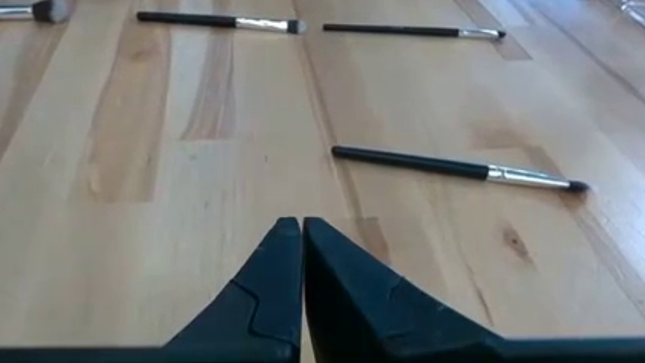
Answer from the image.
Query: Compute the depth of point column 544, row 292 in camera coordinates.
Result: ~22.6 cm
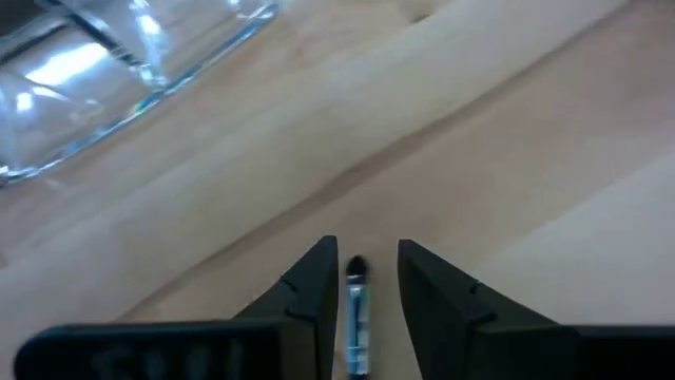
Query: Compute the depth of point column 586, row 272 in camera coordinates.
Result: ~10.8 cm
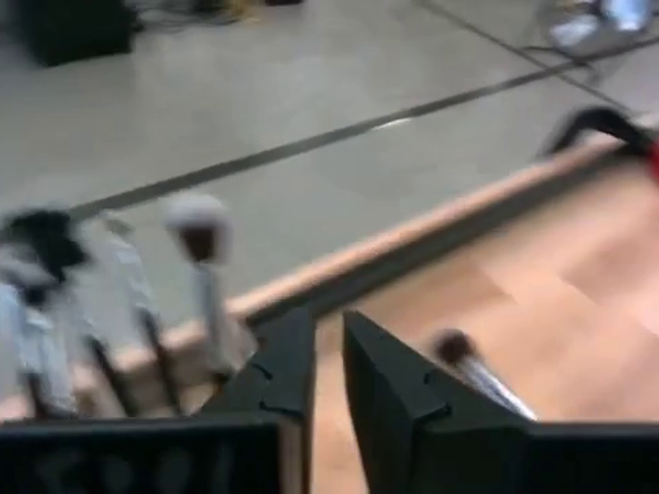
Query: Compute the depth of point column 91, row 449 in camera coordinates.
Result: ~3.4 cm
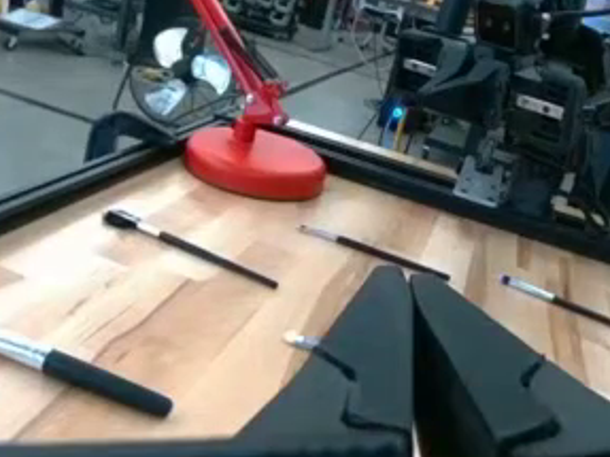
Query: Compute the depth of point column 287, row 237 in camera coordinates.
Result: ~44.8 cm
